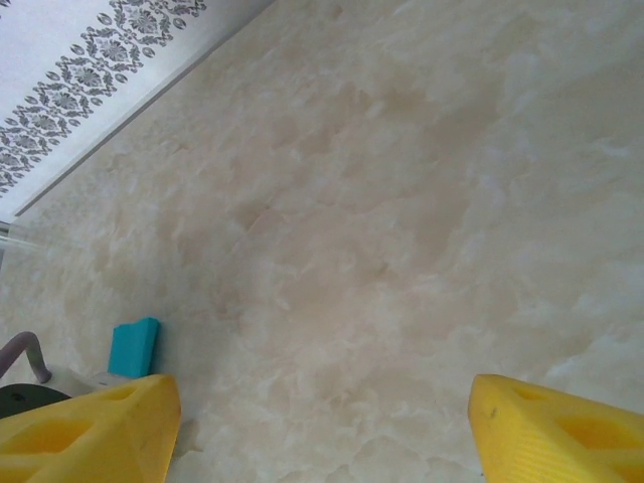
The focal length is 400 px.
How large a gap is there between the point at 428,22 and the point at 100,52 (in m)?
0.403

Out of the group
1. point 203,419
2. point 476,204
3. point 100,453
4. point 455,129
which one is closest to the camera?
point 100,453

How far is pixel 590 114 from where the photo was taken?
0.724 ft

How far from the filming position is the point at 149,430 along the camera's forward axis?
79 mm

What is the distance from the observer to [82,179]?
2.003 ft

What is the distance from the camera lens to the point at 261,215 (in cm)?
35.2

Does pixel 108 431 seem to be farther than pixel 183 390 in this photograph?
No

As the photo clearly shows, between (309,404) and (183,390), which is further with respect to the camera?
(183,390)

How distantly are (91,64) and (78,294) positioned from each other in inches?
11.56

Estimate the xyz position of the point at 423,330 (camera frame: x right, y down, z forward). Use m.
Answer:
(0.062, 0.052, 0.241)

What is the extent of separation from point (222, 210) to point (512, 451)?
347 mm

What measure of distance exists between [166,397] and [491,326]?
18.5cm

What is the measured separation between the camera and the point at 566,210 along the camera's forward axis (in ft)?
0.703

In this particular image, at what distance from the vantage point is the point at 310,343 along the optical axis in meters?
0.285

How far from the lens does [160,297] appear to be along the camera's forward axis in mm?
405

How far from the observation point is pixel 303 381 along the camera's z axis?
0.917 feet

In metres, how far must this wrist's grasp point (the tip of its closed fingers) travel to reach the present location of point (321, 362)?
0.188

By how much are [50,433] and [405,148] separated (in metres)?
0.262

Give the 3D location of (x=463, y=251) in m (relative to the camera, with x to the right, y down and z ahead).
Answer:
(0.086, 0.003, 0.241)

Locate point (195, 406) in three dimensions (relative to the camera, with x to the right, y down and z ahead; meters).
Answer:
(-0.107, 0.136, 0.333)

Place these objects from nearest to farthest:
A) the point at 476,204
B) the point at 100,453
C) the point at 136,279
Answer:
the point at 100,453 → the point at 476,204 → the point at 136,279

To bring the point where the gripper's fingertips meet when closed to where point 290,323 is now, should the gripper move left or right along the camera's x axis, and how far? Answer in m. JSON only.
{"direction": "left", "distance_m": 0.025}

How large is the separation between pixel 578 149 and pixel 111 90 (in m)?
0.553

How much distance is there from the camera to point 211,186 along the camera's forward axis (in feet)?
1.337

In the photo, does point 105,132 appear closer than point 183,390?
No

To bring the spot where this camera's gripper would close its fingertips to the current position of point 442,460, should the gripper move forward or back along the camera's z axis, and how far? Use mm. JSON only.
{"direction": "forward", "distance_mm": 121}

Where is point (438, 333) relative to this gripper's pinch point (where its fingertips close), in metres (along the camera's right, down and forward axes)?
(0.068, 0.017, 0.142)
